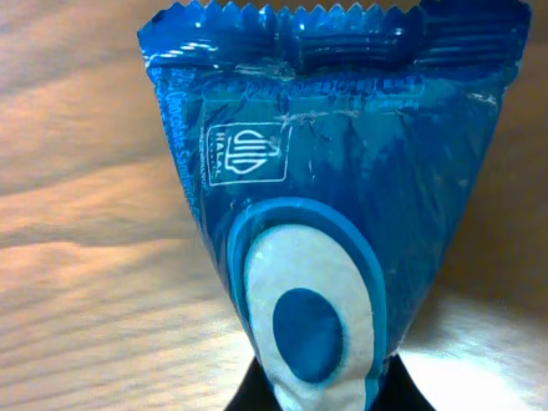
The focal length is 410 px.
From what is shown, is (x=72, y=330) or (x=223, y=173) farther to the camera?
(x=72, y=330)

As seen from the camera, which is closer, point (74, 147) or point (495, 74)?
point (495, 74)

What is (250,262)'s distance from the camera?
0.066 metres

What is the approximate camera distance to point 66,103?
0.109 m

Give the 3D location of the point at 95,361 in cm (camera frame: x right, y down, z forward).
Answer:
(-5.2, 4.6, 12.5)

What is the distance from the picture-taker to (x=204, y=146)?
70 mm

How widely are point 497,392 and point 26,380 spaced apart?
137 mm

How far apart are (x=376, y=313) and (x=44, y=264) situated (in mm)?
101

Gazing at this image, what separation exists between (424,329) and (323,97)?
0.061 meters

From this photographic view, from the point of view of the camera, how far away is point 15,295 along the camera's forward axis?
12.8 centimetres

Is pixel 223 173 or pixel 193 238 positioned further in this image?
pixel 193 238

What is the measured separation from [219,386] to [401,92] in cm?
9.1

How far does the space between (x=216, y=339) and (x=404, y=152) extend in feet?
0.244

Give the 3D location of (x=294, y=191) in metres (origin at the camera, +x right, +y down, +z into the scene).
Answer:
(0.003, -0.002, 0.063)

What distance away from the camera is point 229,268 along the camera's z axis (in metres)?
0.068

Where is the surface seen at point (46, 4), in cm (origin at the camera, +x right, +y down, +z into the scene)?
(-5.6, -5.0, 10.5)

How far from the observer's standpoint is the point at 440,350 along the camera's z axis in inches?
3.66

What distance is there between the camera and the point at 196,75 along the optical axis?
0.243 feet

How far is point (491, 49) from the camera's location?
6.5 centimetres

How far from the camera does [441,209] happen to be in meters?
0.068

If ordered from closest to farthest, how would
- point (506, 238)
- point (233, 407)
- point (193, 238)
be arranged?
point (233, 407) < point (506, 238) < point (193, 238)

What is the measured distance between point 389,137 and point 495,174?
0.034 meters

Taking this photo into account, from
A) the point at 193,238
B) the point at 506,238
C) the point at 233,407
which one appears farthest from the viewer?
the point at 193,238
